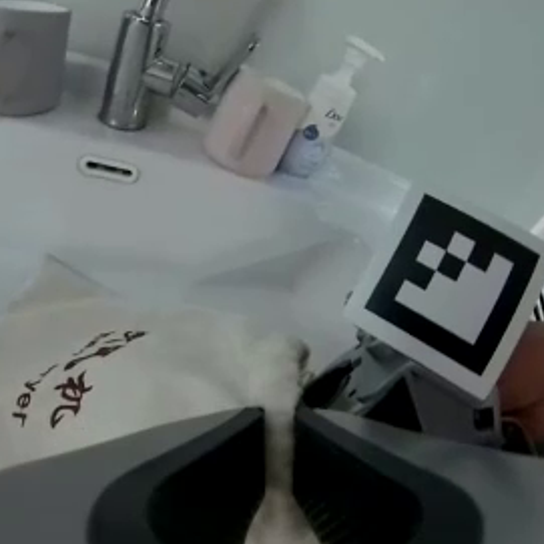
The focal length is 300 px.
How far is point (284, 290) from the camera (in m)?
0.395
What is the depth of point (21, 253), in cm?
26.3
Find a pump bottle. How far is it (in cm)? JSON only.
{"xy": [326, 113], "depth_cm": 30.6}
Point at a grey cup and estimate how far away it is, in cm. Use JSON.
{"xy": [21, 57], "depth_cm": 17.1}
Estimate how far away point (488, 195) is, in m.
0.762
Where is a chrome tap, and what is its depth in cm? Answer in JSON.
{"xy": [129, 75], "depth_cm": 23.5}
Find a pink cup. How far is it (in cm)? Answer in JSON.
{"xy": [249, 125], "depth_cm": 26.1}
